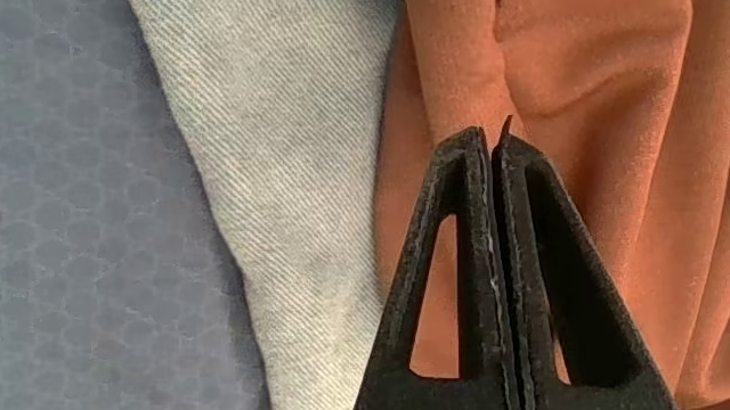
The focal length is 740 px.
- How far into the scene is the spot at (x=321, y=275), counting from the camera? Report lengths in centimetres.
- It's about 20.0 centimetres away.
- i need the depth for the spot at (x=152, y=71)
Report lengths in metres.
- That's 0.167 metres.
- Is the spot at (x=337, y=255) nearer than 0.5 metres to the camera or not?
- yes
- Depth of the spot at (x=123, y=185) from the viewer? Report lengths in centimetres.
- Looks like 17.2 centimetres.
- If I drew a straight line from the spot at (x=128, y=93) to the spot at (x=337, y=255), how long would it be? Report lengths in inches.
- 2.7 inches
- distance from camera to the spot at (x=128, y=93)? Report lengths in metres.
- Roughly 0.167 metres from the viewpoint.
